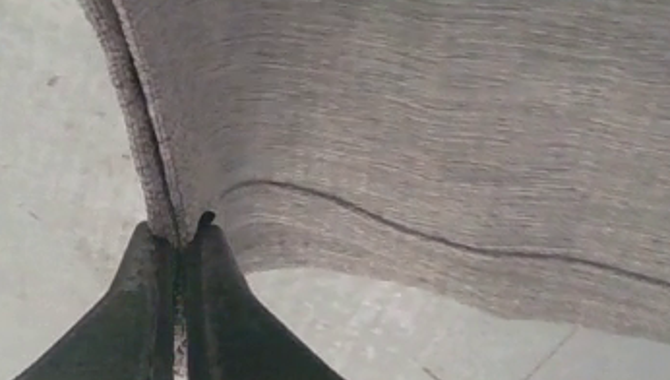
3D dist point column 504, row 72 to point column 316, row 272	0.073 meters
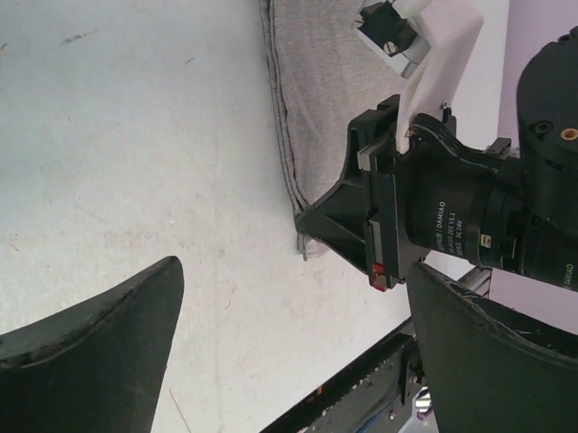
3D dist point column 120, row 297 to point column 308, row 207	0.224 meters
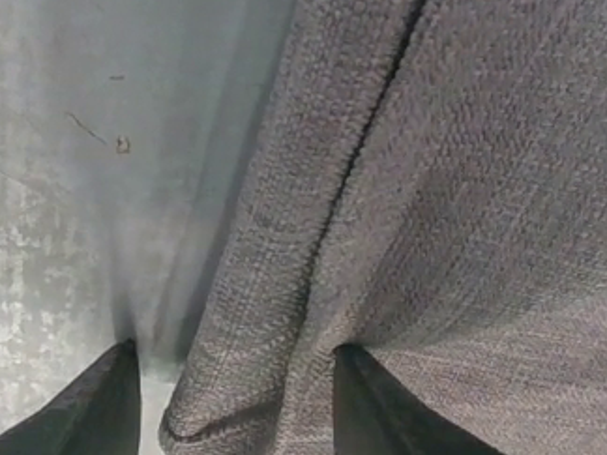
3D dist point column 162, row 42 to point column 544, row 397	0.109 meters
